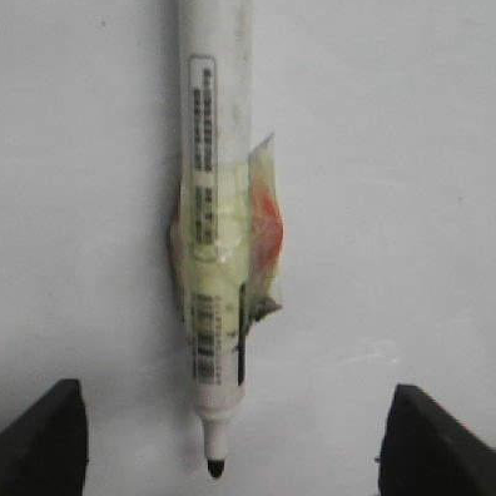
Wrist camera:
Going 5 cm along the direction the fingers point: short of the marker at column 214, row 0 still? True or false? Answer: false
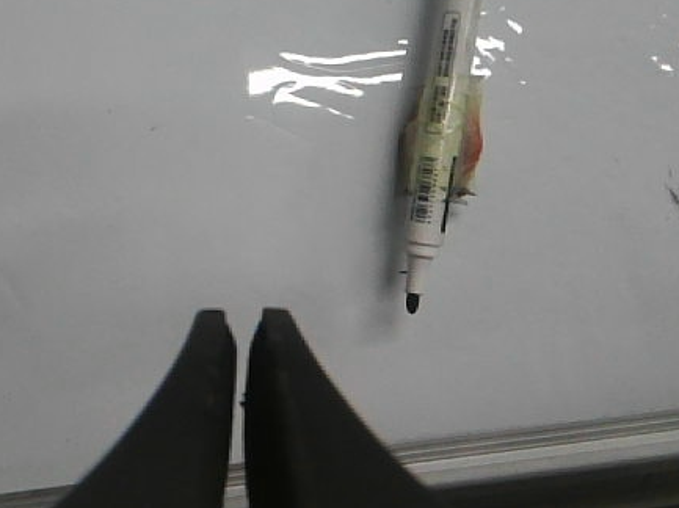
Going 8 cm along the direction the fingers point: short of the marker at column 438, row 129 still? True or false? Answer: true
